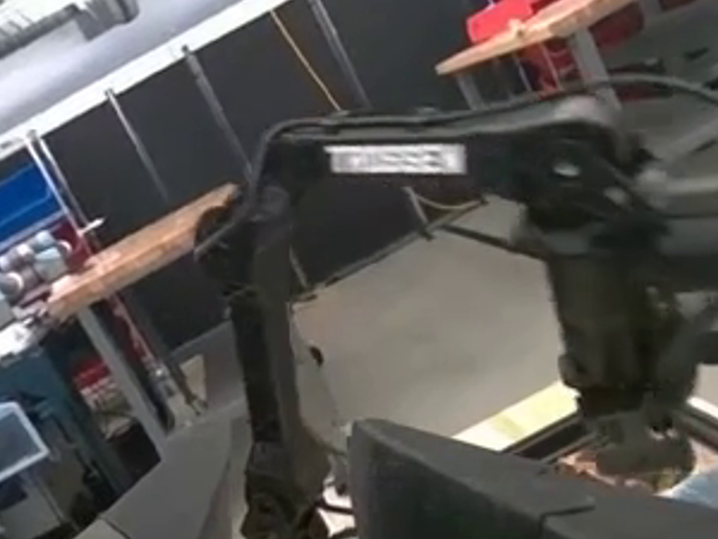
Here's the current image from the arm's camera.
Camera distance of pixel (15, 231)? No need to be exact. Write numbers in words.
Three hundred fifty-two centimetres
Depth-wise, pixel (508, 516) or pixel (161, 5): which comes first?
Pixel (508, 516)
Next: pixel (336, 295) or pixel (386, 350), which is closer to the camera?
Pixel (386, 350)
